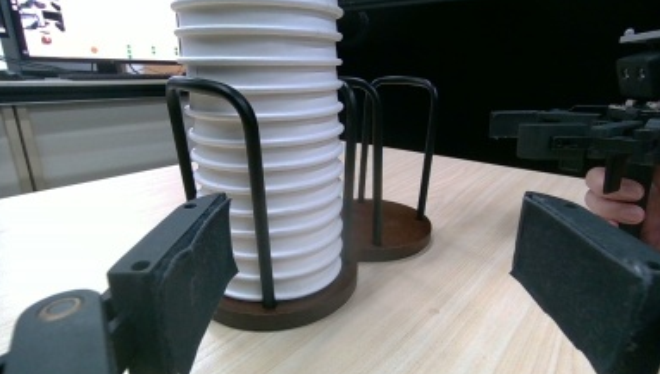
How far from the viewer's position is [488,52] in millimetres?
859

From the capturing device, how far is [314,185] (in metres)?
0.196

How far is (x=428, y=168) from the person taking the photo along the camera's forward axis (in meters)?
0.309

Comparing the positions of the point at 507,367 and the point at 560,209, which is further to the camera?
the point at 507,367

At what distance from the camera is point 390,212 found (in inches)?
13.35

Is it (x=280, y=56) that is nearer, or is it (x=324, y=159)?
(x=280, y=56)

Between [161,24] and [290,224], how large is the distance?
187.1 centimetres

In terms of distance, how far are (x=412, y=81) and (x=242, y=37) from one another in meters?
0.179

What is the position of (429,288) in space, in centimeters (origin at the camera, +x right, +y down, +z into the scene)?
(6.5, 6.6, 24.2)

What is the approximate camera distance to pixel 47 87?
96.3 cm

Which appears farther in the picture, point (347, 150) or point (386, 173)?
point (386, 173)

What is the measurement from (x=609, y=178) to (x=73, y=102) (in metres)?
1.547

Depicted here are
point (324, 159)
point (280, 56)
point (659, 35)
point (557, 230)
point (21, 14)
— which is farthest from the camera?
point (21, 14)

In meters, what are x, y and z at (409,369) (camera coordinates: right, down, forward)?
(0.038, 0.087, 0.177)

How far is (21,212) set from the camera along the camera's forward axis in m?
0.365

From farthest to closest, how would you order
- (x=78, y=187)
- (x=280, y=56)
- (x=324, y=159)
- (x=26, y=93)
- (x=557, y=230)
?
(x=26, y=93) > (x=78, y=187) > (x=324, y=159) > (x=280, y=56) > (x=557, y=230)

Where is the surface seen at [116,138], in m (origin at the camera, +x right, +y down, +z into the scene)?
(-0.818, -0.185, 1.440)

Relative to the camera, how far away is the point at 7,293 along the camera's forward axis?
0.765 feet

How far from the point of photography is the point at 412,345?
0.630 feet

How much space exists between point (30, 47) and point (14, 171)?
1.735 ft

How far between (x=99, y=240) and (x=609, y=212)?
0.404 meters

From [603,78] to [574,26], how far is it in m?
0.115

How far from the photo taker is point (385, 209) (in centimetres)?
34.8
